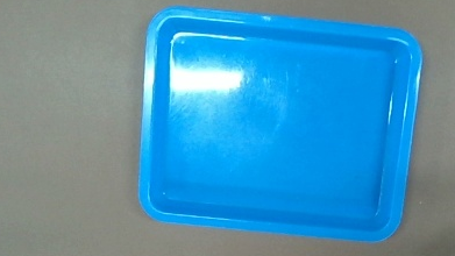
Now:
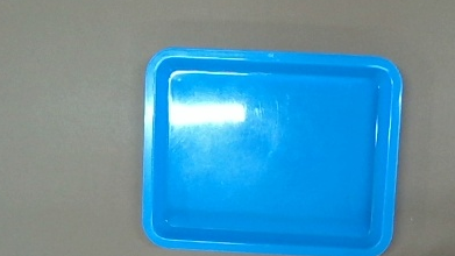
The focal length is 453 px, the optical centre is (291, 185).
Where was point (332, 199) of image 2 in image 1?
[339, 178]
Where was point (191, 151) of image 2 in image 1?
[192, 121]
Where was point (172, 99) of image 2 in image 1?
[174, 63]
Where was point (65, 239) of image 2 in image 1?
[55, 208]
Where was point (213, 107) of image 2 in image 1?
[218, 74]
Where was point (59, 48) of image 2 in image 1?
[52, 0]
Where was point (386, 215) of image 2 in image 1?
[396, 198]
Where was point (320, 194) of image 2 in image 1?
[327, 172]
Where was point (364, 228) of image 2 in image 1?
[371, 210]
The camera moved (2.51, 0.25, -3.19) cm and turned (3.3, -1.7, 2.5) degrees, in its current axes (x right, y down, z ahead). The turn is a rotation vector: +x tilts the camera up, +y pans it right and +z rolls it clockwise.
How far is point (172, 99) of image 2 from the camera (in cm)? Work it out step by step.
Match in image 1: (174, 63)
Lens distortion: small
Without the rotation = (174, 63) rotated by (-3.3, 1.7, -2.5) degrees = (185, 96)
Parallax in x = 185 - 172 = 13 px
Pixels from centre = 185 - 291 = -106 px
Depth = (focal length * move right - pixels from centre * move ahead) / parallax = (453 * 2.51 - (-106) * (-3.19)) / 13 = (1137.03 - 338.14) / 13 = 798.89 / 13 = 61.5 cm
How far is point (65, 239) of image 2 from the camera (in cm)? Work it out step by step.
Match in image 1: (55, 208)
Lens distortion: small
Without the rotation = (55, 208) rotated by (-3.3, 1.7, -2.5) degrees = (72, 244)
Parallax in x = 72 - 65 = 7 px, too small to triangulate
Depth by eye ~ 63.5 cm
